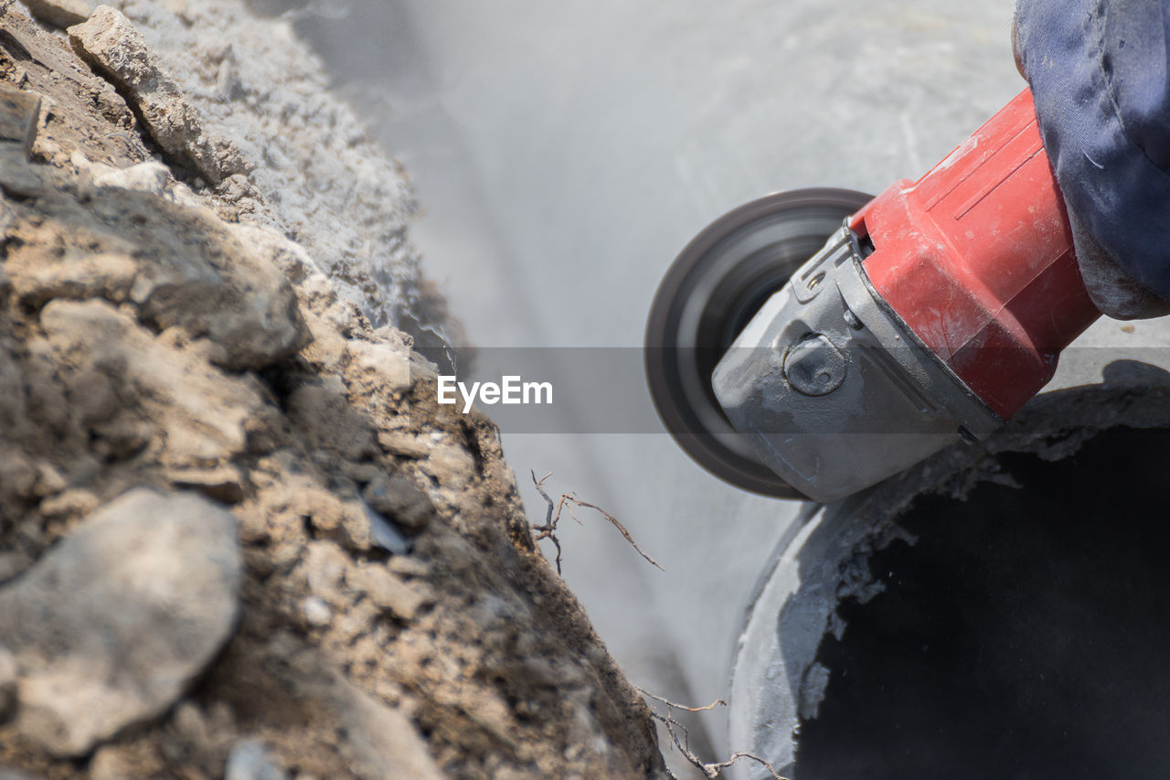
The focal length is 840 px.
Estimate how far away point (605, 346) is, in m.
0.77
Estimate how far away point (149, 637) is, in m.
0.25
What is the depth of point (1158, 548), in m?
0.51
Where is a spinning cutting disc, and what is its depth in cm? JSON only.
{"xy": [722, 313], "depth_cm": 62.8}
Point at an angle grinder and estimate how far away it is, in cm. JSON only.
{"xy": [869, 319], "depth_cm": 45.3}
